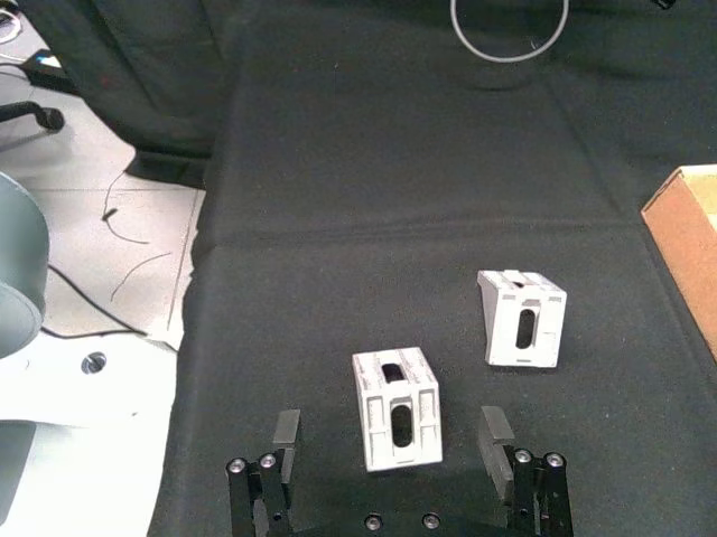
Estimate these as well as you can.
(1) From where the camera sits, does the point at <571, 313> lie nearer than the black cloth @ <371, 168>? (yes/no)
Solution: yes
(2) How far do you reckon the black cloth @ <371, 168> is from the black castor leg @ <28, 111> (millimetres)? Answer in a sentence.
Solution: The real-world distance between the black cloth @ <371, 168> and the black castor leg @ <28, 111> is approximately 1406 mm.
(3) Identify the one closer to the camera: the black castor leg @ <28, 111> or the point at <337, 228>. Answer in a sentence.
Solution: In the comparison between the black castor leg @ <28, 111> and the point at <337, 228>, the closer to the camera is the point at <337, 228>.
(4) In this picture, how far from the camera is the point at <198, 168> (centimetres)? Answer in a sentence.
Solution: The range from the camera to the point at <198, 168> is 115 cm.
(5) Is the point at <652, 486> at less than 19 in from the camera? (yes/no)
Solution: yes
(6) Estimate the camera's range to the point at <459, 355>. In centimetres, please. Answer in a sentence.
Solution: The distance between the lens and the point at <459, 355> is 23 cm.
